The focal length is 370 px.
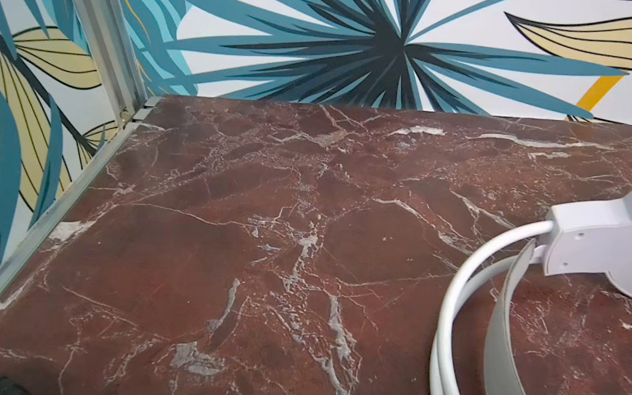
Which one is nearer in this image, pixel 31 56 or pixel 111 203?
pixel 111 203

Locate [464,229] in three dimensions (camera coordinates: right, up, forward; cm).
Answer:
(10.9, -2.4, 28.4)

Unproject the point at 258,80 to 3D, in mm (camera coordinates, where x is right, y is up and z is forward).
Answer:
(-68, 125, 445)

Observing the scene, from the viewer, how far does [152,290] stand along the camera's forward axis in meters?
0.23

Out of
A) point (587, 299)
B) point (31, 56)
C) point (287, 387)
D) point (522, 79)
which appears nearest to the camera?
point (287, 387)

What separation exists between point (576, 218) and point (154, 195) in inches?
11.54

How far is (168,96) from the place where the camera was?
434 millimetres

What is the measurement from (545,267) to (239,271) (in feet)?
0.62

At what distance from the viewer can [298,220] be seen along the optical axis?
0.941 ft

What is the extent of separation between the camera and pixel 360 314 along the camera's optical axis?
22.6cm

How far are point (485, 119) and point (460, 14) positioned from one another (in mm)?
98

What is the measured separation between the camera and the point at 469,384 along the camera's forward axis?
19.6 cm

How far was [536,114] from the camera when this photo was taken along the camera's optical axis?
17.10 inches

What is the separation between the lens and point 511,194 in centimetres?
31.6

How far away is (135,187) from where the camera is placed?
0.31 metres

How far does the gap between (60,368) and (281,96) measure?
342mm

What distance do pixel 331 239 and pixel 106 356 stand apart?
159mm

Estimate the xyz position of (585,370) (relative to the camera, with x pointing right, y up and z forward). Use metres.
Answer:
(0.148, -0.090, 0.205)

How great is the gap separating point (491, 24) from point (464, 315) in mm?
286

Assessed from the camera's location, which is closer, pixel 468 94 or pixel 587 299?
pixel 587 299

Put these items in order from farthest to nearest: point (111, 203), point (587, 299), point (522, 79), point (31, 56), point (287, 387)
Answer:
point (522, 79)
point (31, 56)
point (111, 203)
point (587, 299)
point (287, 387)

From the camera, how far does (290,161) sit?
0.34 m

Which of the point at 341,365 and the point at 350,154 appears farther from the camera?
the point at 350,154
